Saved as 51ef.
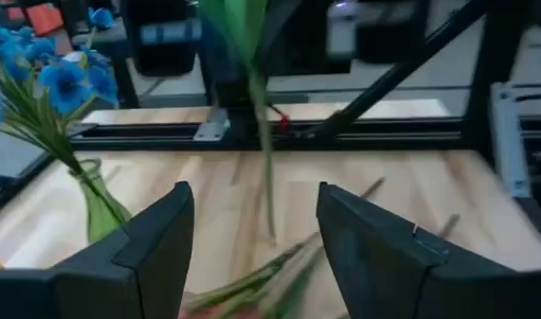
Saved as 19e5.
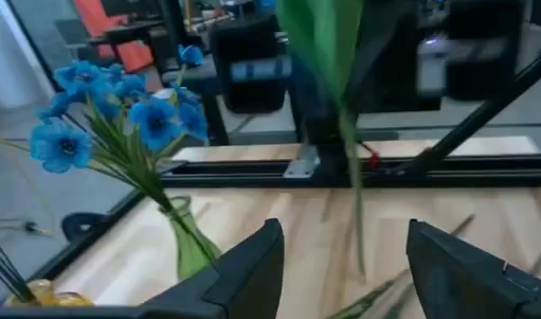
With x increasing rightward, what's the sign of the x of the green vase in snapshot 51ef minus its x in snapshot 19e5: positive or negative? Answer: negative
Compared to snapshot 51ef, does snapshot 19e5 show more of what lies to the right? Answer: no
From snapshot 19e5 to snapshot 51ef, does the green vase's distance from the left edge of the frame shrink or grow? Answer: shrink
